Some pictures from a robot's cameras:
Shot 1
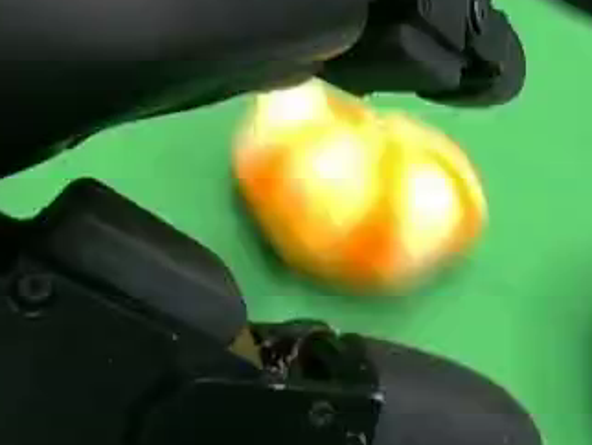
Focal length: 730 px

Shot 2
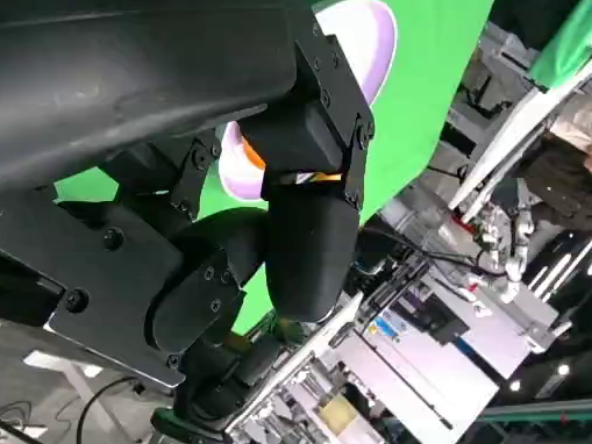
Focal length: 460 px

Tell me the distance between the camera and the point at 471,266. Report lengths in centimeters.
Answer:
about 268.3 cm
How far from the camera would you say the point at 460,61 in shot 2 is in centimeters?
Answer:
about 65.2 cm
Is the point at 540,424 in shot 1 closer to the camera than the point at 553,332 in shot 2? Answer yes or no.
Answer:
yes
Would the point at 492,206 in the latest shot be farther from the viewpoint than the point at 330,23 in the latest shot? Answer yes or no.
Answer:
yes
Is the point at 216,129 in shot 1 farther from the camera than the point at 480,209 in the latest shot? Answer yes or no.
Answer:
no
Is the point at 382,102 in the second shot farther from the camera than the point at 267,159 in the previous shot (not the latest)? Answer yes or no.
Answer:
yes
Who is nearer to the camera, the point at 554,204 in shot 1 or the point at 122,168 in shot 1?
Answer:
the point at 122,168 in shot 1
